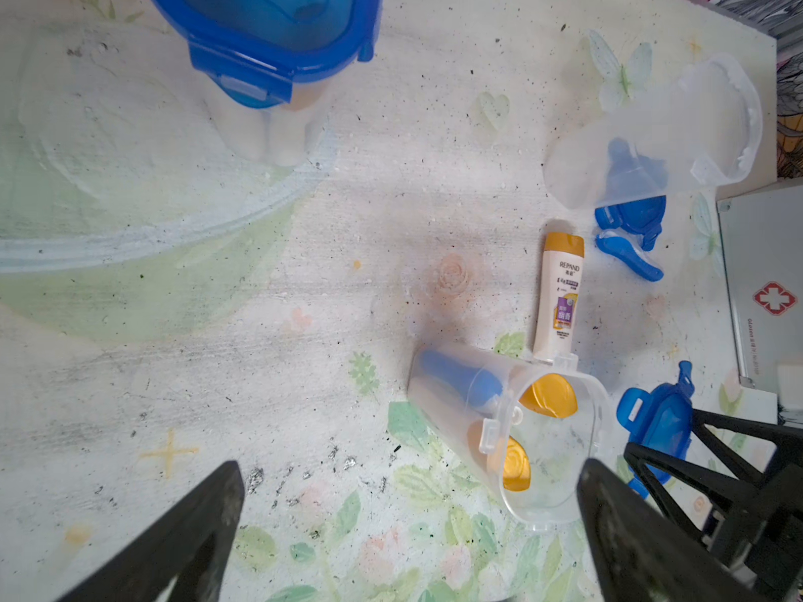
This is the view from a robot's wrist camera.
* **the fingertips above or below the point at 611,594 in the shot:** above
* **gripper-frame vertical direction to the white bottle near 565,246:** down
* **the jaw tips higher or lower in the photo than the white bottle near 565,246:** lower
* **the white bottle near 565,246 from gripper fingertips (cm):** 29.4
